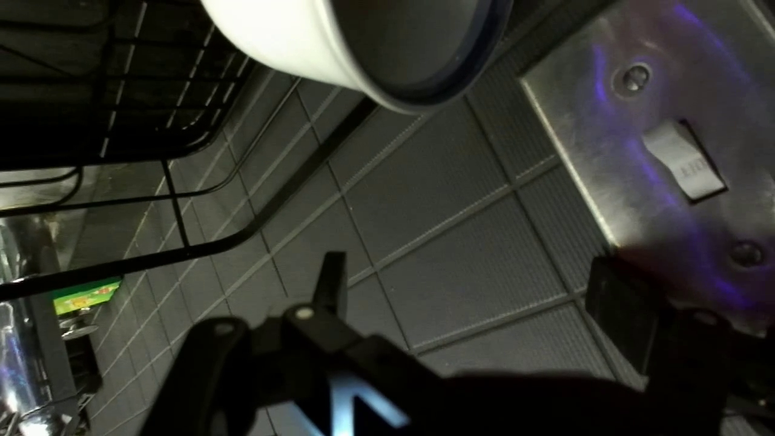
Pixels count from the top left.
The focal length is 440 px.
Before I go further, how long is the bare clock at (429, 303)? I don't see any bare clock in this image.
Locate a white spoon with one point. This image doesn't seem to have a white spoon in it.
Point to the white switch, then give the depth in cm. (684, 160), 13.0 cm
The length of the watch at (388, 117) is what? I don't see a watch.
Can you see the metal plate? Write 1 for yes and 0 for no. 1
